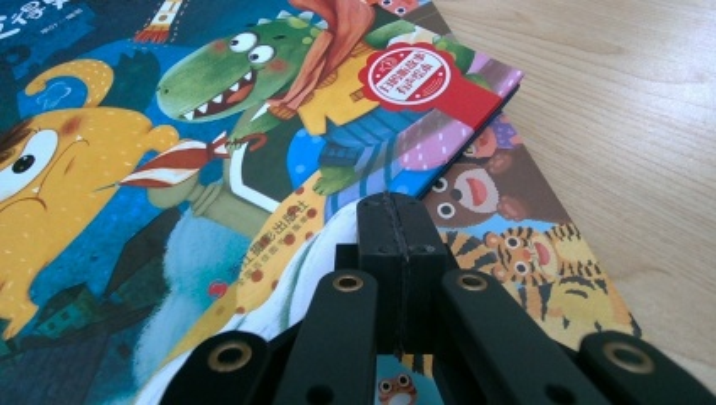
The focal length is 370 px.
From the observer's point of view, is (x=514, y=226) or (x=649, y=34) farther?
(x=649, y=34)

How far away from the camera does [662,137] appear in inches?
5.70

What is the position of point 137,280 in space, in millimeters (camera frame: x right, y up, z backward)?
(-57, -20, -95)

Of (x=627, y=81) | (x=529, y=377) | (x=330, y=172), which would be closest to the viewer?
(x=529, y=377)

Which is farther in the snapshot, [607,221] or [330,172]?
[607,221]

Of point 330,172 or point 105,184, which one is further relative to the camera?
point 105,184

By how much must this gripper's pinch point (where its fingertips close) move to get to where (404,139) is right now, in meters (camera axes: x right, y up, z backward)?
(0.007, 0.028, -0.011)

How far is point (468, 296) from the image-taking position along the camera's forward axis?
65 millimetres

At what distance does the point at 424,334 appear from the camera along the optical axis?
0.245 ft

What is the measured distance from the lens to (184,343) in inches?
3.39

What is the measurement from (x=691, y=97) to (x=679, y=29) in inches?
1.73

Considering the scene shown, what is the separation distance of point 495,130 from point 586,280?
57mm

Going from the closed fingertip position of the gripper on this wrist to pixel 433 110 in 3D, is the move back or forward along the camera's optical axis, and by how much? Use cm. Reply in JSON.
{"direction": "forward", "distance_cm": 1.8}

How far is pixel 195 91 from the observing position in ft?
0.472

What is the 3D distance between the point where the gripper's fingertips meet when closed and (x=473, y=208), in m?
0.029

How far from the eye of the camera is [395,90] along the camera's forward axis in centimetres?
13.8

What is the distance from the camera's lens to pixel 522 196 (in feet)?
0.382

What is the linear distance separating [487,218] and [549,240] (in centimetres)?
1.9

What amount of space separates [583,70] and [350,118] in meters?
0.120

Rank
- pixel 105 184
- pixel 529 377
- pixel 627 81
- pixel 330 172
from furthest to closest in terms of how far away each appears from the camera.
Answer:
pixel 627 81 > pixel 105 184 > pixel 330 172 > pixel 529 377

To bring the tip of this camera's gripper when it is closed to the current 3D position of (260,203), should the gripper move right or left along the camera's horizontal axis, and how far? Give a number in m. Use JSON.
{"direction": "left", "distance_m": 0.036}

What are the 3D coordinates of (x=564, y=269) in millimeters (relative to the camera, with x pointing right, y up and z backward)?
(59, -19, -104)

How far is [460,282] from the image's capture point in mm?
69

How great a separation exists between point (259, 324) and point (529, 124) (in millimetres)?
134

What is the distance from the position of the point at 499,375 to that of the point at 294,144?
0.090 metres

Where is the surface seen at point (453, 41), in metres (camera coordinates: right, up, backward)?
(0.041, 0.069, -0.157)

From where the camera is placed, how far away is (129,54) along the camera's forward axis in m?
0.165
